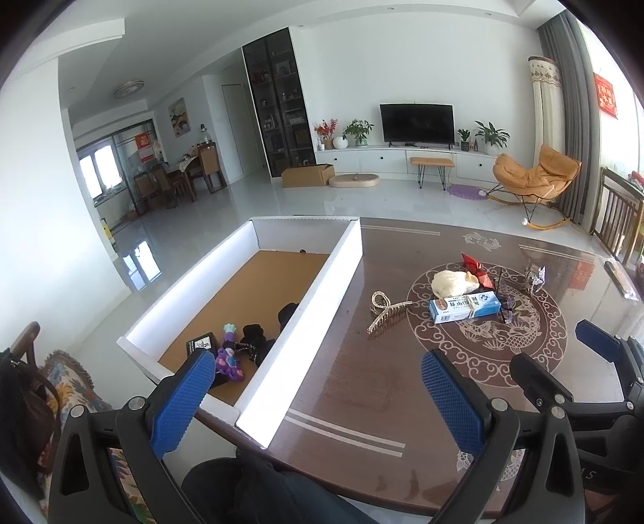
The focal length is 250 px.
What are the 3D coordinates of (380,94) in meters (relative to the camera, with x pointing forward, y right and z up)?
(2.257, 0.776, 2.199)

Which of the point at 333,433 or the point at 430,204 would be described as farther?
the point at 430,204

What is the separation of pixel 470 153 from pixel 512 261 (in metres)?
2.426

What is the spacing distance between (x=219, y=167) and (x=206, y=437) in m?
4.206

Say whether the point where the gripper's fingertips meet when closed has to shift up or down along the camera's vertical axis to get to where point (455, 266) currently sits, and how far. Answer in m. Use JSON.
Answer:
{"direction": "up", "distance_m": 0.067}

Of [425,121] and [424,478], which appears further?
[425,121]

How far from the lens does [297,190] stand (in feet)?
9.716

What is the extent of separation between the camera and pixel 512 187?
4.648 ft

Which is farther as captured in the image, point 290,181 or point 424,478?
point 290,181

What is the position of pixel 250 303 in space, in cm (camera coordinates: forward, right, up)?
(52.6, -14.0, -5.1)

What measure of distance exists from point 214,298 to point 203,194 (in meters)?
4.168

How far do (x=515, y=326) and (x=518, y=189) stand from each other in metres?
1.790

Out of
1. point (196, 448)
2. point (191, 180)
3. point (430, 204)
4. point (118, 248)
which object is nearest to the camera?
point (196, 448)

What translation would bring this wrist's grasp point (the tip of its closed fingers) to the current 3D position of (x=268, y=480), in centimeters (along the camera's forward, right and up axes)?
(7.2, -5.1, -18.3)

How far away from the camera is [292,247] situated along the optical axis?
0.657m

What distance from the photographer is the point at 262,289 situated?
560 millimetres

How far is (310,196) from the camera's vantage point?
2.644 metres

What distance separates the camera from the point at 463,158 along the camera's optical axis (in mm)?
2154

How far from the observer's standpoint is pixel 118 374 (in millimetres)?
1075

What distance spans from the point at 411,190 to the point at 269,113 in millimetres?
2228

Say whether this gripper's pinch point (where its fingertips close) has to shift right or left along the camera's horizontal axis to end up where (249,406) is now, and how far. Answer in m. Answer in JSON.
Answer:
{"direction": "left", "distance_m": 0.070}

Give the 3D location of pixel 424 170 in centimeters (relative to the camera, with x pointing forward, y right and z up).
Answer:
(224.8, 114.5, 114.9)

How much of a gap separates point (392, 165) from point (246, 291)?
267.2 centimetres

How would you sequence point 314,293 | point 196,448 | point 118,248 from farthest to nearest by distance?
1. point 118,248
2. point 196,448
3. point 314,293

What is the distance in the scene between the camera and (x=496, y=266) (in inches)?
18.82

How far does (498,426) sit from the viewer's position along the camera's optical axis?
0.051 metres

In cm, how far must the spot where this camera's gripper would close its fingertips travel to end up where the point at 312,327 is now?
23.6
